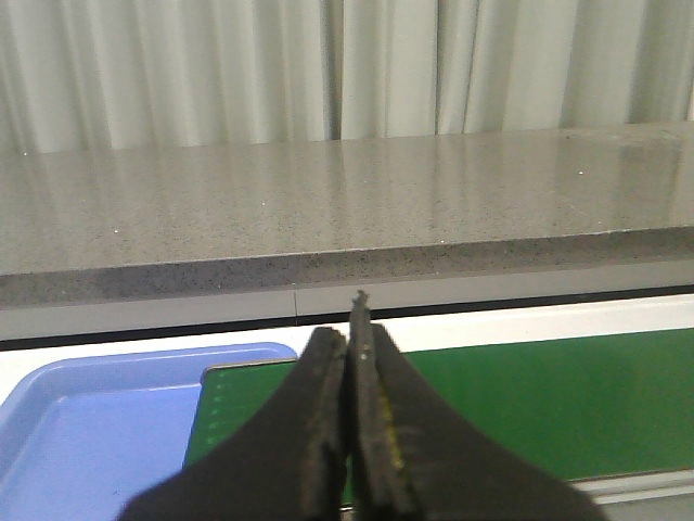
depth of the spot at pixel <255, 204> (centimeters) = 78.7
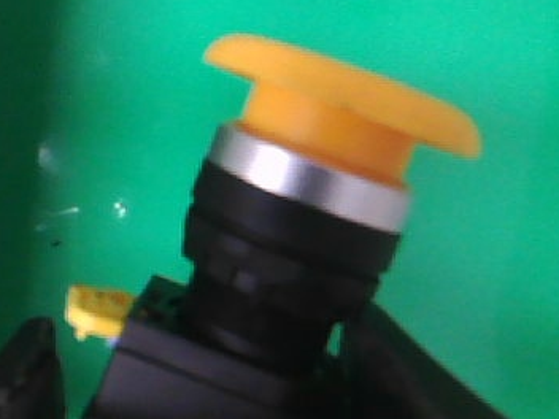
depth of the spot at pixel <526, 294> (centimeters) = 22.4
